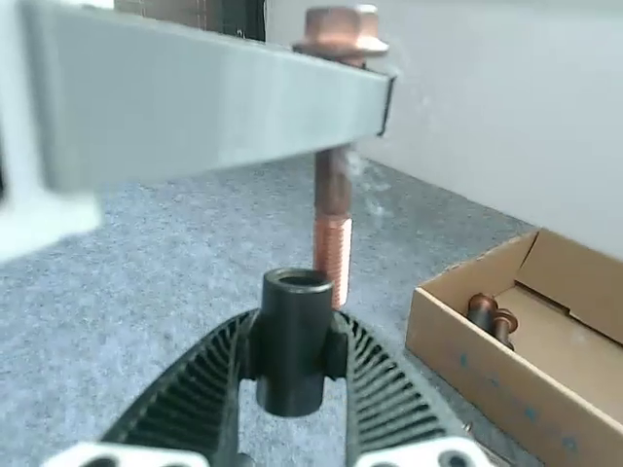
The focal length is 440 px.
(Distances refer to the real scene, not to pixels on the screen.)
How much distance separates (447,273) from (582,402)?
0.372 ft

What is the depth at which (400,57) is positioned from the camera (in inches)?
21.62

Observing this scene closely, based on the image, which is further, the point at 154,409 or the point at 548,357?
the point at 548,357

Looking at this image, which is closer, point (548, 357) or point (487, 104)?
point (548, 357)

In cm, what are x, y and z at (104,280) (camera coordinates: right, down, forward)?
(-17.6, 3.8, 35.6)

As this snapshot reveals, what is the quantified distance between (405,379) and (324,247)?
0.042 m

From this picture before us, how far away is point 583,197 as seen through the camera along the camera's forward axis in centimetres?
44.1

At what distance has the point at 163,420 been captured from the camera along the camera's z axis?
0.256ft

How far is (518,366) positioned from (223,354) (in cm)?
18.8

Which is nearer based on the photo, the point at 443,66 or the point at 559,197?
the point at 559,197

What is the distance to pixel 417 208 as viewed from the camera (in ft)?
1.645

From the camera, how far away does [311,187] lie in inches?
21.08

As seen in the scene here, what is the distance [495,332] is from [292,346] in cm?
24.0

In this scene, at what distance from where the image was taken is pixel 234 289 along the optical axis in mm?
354

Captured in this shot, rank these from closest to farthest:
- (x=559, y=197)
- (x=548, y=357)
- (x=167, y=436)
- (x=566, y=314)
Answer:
(x=167, y=436) → (x=548, y=357) → (x=566, y=314) → (x=559, y=197)

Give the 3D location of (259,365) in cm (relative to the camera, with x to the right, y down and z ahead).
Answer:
(-1.6, 3.3, 11.0)

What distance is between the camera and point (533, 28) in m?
0.429

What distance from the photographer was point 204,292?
1.147ft

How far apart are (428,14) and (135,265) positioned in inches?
16.36

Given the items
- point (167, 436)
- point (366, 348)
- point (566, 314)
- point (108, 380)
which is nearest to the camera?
point (167, 436)

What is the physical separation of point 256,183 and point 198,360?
45.5 cm

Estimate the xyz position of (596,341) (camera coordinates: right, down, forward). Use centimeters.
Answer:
(19.9, 7.8, 32.1)

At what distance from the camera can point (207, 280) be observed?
363 mm
